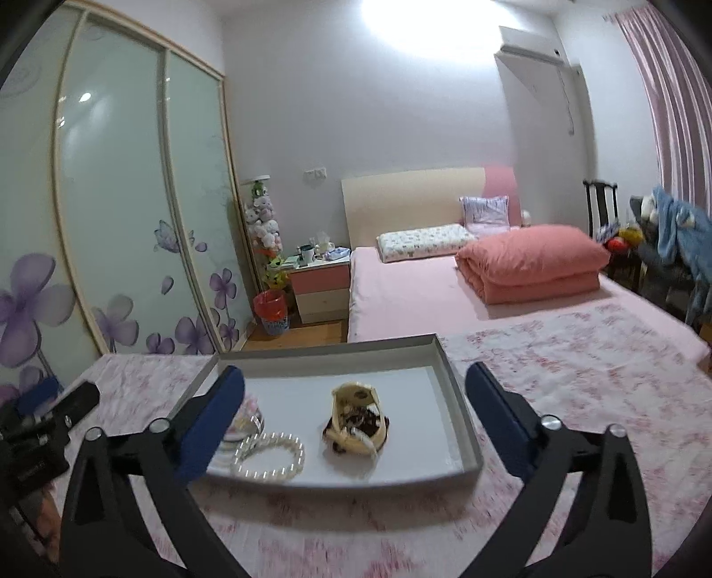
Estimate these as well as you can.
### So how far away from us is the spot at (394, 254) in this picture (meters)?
~1.734 m

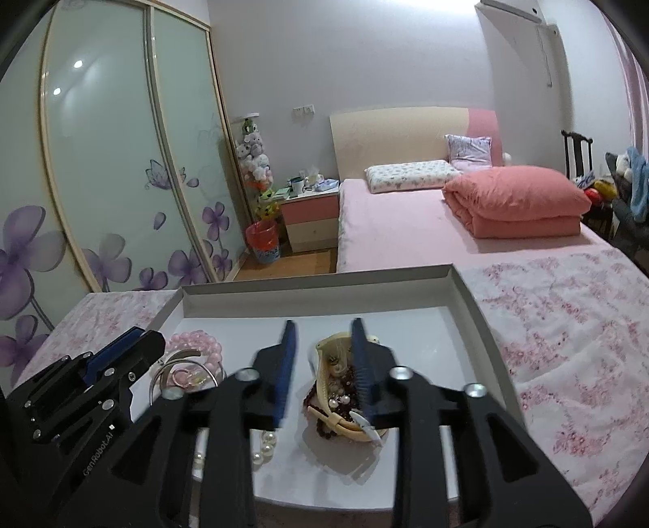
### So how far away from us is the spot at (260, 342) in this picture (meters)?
~0.231 m

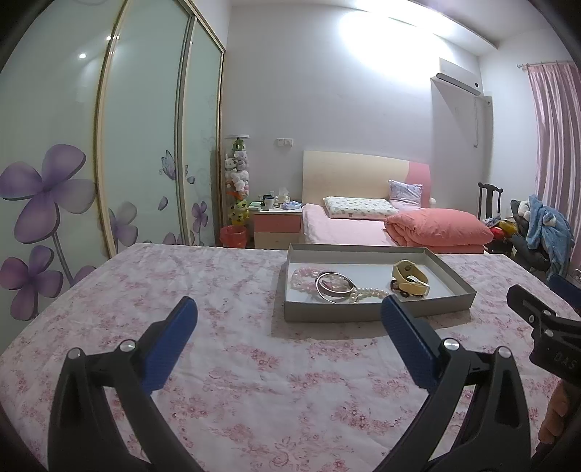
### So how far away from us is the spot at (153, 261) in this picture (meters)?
~0.428 m

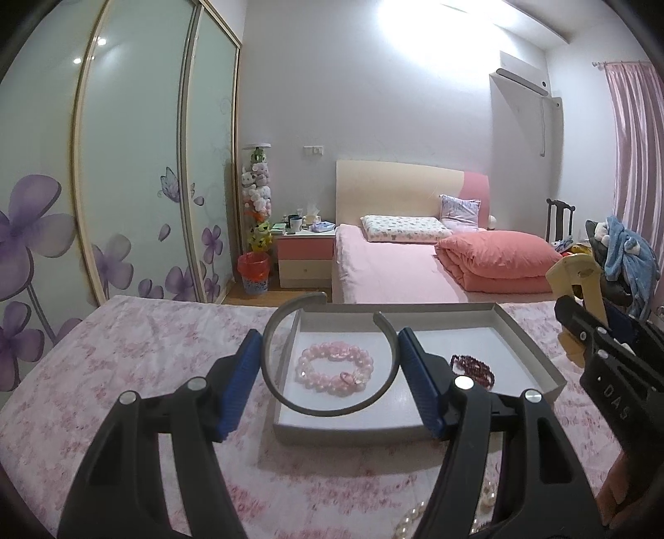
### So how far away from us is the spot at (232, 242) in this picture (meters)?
~2.083 m

